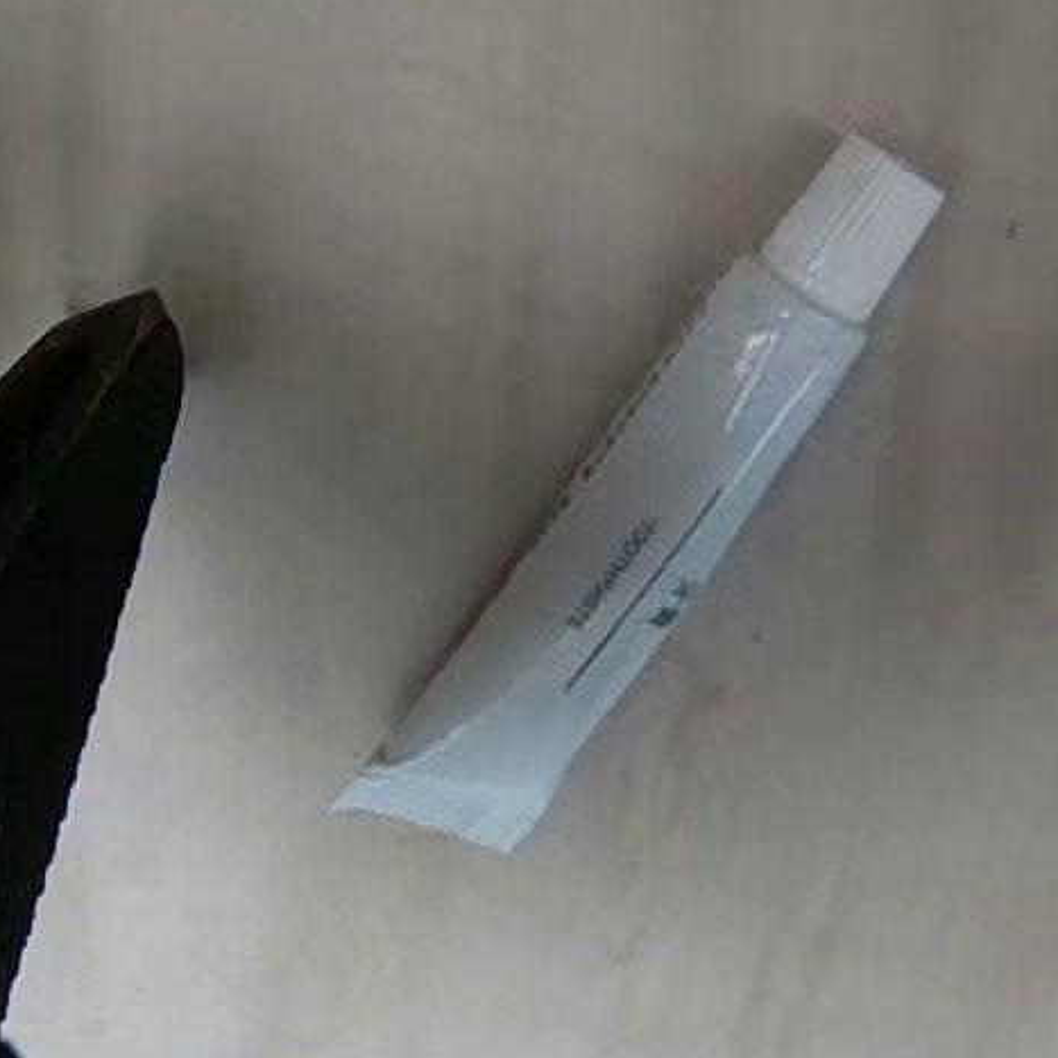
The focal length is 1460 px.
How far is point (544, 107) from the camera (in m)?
0.121
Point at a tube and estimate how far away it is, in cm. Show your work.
Position in the image: (653, 501)
Endpoints: (425, 827), (908, 164)
Span in the image = √((908 - 425)² + (827 - 164)²) = 820 px
Real span ≈ 7.8 cm
Depth = focal length · real span / span in the image = 1460 · 7.8 / 820 = 13.9 cm
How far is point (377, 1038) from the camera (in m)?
0.155
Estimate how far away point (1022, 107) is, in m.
0.121
